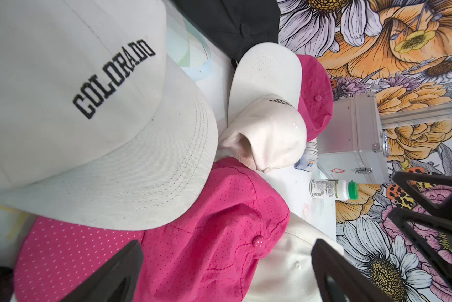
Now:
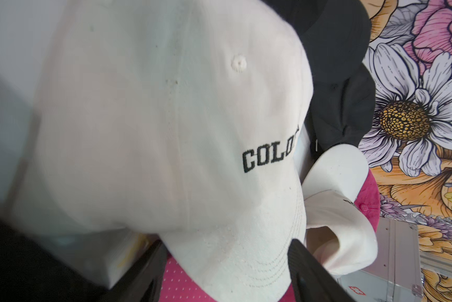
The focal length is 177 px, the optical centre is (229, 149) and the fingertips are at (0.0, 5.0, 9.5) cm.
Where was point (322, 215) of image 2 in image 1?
[240, 123]
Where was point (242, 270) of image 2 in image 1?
[128, 199]
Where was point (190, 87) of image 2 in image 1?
out of view
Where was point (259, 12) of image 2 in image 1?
out of view
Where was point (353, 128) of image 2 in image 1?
[250, 24]
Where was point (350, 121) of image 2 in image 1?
[244, 16]
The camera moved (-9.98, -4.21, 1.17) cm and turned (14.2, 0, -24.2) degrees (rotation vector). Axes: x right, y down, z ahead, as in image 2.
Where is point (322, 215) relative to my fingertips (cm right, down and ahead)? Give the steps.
Match in image 1: (240, 123)
Lens distortion: small
Without the rotation = (240, 123) rotated by (-14.2, 0, 24.2) degrees = (240, 173)
Disparity in x = 240 - 322 = -82 px
Pixels from centre = 240 - 229 = 11 px
Depth = (focal length * move right - pixels from centre * move ahead) / disparity = (177 * (-9.98) - 11 * 1.17) / (-82) = (-1766.46 - 12.87) / (-82) = -1779.33 / (-82) = 21.7 cm
Right of the camera ~ 11.5 cm
Down from the camera ~ 7.6 cm
From the fingertips = (right, down, depth) - fingertips = (11.5, 7.6, 21.7) - (0.0, 5.0, 9.5) = (11.5, 2.6, 12.2) cm
Between the fingers? no
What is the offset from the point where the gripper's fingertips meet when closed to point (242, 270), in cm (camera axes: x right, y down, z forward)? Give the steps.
Match in image 1: (128, 199)
Lens distortion: small
Without the rotation = (128, 199) rotated by (-14.2, 0, 24.2) degrees = (99, 198)
Disparity in x = 99 - 242 = -143 px
Pixels from centre = 99 - 229 = -130 px
Depth = (focal length * move right - pixels from centre * move ahead) / disparity = (177 * (-9.98) - (-130) * 1.17) / (-143) = (-1766.46 - (-152.1)) / (-143) = -1614.36 / (-143) = 11.3 cm
Right of the camera ~ 0.9 cm
Down from the camera ~ 7.2 cm
From the fingertips = (right, down, depth) - fingertips = (0.9, 7.2, 11.3) - (0.0, 5.0, 9.5) = (0.9, 2.2, 1.8) cm
Between the fingers? no
